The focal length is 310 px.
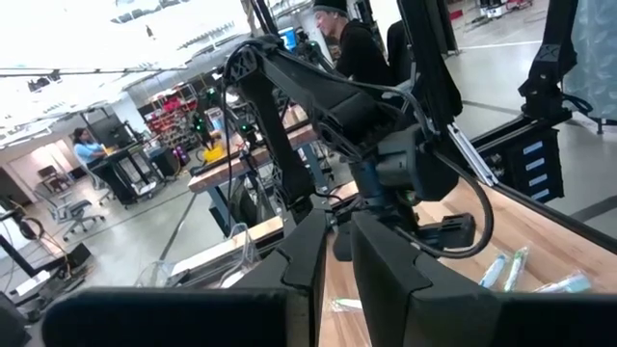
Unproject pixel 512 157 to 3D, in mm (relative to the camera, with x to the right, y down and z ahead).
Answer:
(454, -42, 696)

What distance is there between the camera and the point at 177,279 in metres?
0.755

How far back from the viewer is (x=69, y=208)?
490.5cm

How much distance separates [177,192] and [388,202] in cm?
514.0

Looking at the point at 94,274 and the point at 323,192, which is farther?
the point at 94,274

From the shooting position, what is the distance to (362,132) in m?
0.364

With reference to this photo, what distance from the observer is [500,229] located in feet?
1.629

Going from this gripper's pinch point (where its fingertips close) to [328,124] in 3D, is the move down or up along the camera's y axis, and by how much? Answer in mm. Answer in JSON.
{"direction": "up", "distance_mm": 79}

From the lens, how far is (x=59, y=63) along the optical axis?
168.89 inches

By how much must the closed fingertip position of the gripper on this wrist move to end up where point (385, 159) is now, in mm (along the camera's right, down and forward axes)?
(73, -38, 238)

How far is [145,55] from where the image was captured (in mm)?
4722

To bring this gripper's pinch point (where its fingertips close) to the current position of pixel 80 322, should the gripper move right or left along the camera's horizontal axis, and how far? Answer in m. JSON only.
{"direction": "left", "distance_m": 0.036}

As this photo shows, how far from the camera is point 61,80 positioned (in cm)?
449.0

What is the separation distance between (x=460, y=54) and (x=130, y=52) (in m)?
5.282

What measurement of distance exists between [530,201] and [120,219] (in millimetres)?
5678

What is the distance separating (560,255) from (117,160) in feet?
19.349

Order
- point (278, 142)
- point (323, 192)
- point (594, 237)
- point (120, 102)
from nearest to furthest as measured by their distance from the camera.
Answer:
1. point (594, 237)
2. point (278, 142)
3. point (323, 192)
4. point (120, 102)

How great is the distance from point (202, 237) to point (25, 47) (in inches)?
140.56

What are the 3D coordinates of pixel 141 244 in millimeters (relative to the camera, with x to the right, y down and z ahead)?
(-1974, 796, 3620)

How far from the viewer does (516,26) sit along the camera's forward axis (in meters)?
4.742

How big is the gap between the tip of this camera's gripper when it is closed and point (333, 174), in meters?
2.946

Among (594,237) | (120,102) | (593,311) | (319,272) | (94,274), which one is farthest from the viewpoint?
(120,102)

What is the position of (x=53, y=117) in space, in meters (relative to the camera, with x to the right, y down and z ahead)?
(-3.830, -0.880, 4.604)

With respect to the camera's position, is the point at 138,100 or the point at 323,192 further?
the point at 138,100

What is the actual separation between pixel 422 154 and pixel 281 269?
27.5cm

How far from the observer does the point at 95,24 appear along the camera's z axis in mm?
4358

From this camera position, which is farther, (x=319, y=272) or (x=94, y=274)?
(x=94, y=274)
